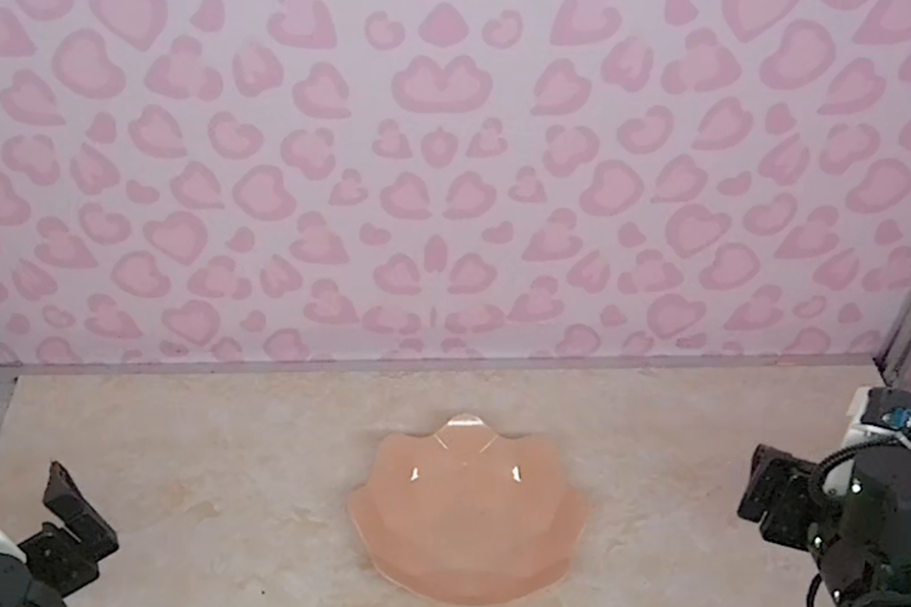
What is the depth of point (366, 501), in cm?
105.9
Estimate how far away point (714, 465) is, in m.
1.139
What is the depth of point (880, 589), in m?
0.641
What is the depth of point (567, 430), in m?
1.173
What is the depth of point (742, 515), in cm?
80.2
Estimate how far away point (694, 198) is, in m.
1.085
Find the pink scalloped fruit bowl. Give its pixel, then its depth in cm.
(463, 511), 105.3 cm
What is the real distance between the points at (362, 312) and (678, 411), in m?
0.415
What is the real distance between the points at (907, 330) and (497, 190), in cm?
56.3
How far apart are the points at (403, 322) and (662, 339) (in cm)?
33.8
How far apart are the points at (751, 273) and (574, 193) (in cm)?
25.9
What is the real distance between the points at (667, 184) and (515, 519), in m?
0.411
